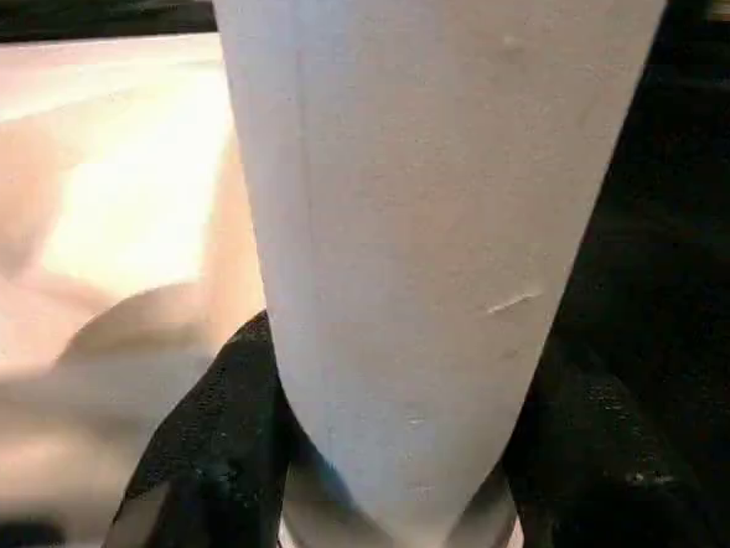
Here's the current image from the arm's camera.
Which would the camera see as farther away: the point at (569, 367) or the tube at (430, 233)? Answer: the point at (569, 367)
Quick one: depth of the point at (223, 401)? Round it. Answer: Around 7 cm.
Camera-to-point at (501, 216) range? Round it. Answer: Estimated at 5 cm.
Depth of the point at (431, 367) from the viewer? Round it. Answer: The depth is 6 cm.
